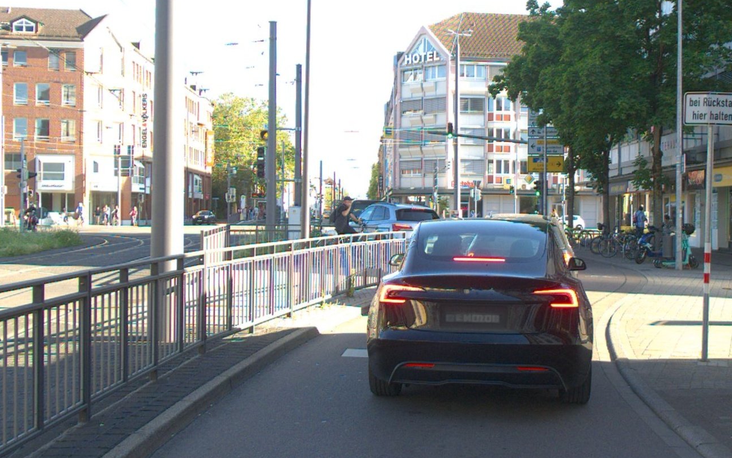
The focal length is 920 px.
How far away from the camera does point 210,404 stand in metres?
7.09

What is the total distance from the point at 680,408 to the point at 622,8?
22.0 m

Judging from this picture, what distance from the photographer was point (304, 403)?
732cm

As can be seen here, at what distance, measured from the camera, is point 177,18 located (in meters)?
9.76

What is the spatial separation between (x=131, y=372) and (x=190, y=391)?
1.63ft

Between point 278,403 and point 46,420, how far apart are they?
2183 mm

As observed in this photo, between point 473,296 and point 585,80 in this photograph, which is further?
point 585,80

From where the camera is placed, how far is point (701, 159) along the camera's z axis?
38.0 meters

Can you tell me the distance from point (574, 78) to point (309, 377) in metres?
21.4

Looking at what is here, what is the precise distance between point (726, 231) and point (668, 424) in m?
31.3

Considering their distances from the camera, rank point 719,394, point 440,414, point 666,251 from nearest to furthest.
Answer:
point 440,414 → point 719,394 → point 666,251

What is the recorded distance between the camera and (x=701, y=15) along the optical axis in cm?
2845

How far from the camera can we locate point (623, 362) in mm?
9279

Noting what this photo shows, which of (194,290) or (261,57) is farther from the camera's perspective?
(261,57)

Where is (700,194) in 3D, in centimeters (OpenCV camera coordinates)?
(1406, -139, 3775)

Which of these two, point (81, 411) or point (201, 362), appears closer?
point (81, 411)

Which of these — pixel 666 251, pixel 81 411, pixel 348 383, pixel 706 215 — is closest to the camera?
pixel 81 411

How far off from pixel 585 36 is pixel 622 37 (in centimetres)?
417

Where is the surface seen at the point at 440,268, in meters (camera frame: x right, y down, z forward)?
(0.56, 0.29, 6.86)

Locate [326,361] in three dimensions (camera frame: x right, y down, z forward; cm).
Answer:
(-40, 127, 928)

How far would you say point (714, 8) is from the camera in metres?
27.1

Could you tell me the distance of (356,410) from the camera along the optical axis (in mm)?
7022

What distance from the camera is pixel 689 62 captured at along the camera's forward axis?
85.6 ft
